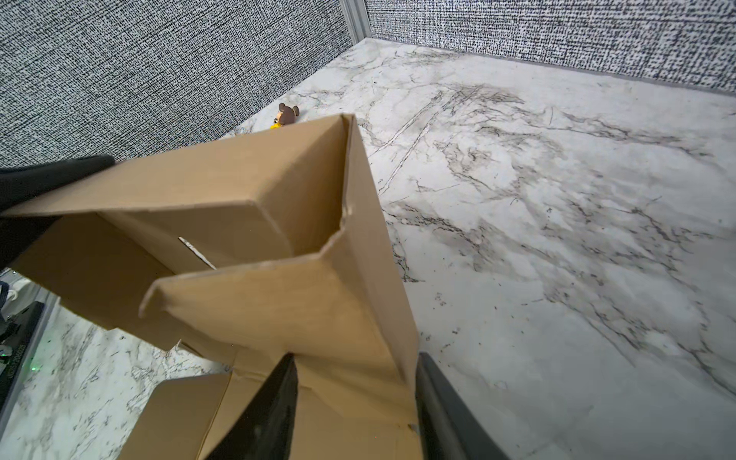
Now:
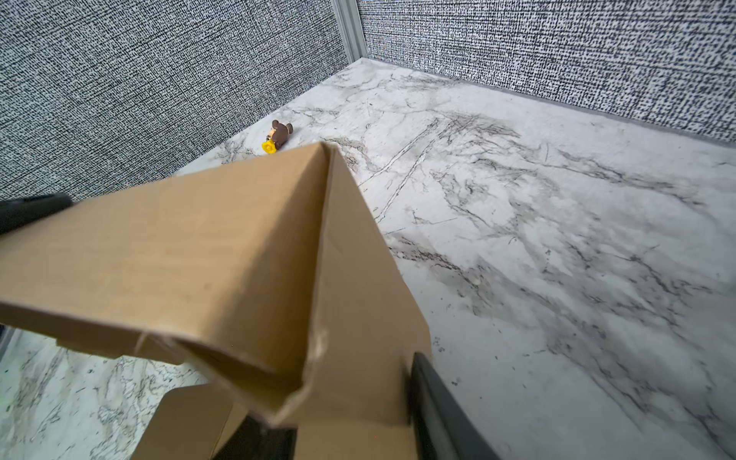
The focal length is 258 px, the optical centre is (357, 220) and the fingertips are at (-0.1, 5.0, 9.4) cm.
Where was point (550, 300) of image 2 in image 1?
[549, 254]
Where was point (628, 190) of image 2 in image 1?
[633, 146]
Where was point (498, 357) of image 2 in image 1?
[497, 307]
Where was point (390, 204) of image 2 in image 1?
[394, 176]
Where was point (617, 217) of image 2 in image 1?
[620, 173]
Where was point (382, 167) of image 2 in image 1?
[386, 141]
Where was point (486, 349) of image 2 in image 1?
[486, 301]
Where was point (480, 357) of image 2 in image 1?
[479, 308]
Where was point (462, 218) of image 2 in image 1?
[464, 184]
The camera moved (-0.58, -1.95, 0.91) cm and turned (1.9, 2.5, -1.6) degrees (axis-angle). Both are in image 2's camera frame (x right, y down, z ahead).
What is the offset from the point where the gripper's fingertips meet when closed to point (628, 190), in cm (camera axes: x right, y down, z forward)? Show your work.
Match in image 1: (633, 146)
Lens distortion: small, but non-square pixels can throw off triangulation
Estimated depth ~ 20.8 cm
Right of the camera = (x - centre x) * depth / focal length = (628 - 357) * 20.8 / 258 = 21.8 cm
Down from the camera = (y - centre y) * depth / focal length = (190 - 220) * 20.8 / 258 = -2.4 cm
Offset = (right, down, depth) - fingertips = (21.8, -2.4, 20.8) - (-0.1, 5.0, 9.4) = (21.9, -7.4, 11.4) cm
Between the fingers? no
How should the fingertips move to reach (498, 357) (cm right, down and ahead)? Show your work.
Match in image 1: (497, 307)
Lens distortion: small, but non-square pixels can throw off triangulation
Estimated depth ~ 16.6 cm
Right of the camera ~ 9.1 cm
Down from the camera ~ 8.3 cm
Offset = (right, down, depth) - fingertips = (9.1, 8.3, 16.6) - (-0.1, 5.0, 9.4) = (9.2, 3.3, 7.2) cm
Between the fingers? no
